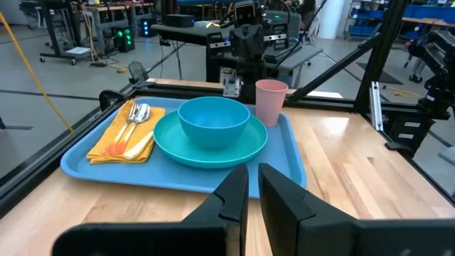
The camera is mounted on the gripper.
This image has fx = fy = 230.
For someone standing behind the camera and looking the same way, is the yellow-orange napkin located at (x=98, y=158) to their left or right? left
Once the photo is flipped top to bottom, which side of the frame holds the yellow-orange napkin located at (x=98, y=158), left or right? left
